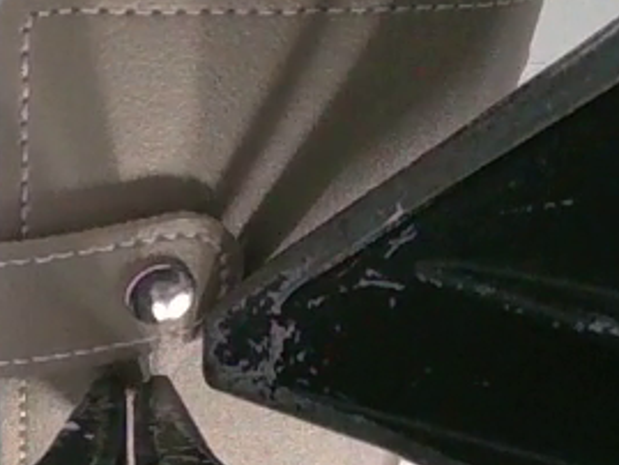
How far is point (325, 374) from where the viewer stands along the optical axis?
0.126 meters

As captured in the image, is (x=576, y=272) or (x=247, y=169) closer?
(x=576, y=272)

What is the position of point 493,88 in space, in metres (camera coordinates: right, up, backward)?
(0.025, 0.020, -0.145)

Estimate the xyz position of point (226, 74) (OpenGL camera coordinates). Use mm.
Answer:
(-11, 20, -127)

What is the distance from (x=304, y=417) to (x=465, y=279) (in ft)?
0.098

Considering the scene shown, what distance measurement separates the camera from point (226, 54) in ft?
0.411

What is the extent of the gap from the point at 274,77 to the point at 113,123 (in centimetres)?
2.2

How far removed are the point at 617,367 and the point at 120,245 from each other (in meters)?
0.063

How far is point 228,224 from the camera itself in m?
0.140

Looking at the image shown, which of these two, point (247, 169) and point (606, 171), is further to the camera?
point (247, 169)

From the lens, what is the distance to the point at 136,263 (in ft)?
0.440

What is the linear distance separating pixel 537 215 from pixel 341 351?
0.096ft

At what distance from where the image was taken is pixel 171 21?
0.397 feet

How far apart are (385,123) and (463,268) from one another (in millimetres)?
32

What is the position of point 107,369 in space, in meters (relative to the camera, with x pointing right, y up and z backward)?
(-0.030, -0.020, -0.142)

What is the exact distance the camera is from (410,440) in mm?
122

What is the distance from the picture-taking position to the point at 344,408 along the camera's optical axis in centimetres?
12.6

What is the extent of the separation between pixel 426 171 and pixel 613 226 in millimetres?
20

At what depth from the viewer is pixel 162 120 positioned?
0.418ft

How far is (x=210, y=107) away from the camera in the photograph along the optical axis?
12.9cm
